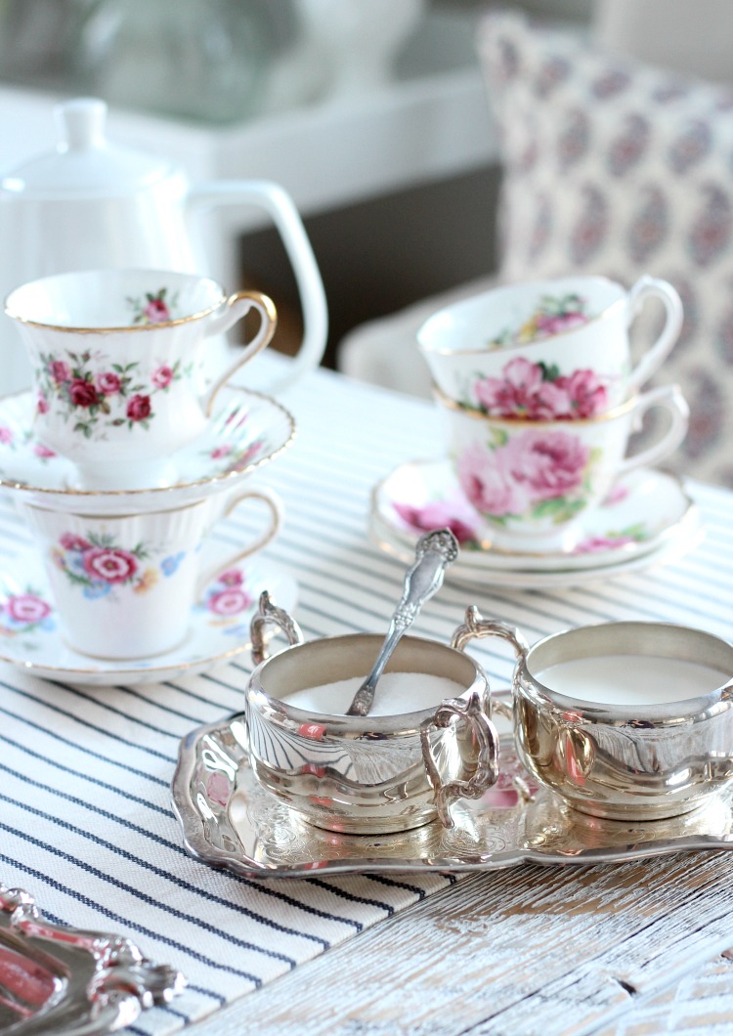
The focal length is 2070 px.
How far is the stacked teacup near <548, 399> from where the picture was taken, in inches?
34.2 inches

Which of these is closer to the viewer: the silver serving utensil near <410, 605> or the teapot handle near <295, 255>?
The silver serving utensil

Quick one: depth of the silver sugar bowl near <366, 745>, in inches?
26.0 inches

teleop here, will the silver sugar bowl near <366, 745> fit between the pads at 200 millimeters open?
Yes

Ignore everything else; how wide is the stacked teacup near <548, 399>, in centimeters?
11.5 centimeters

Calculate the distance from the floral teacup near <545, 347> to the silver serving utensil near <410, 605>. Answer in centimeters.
17.4 centimeters

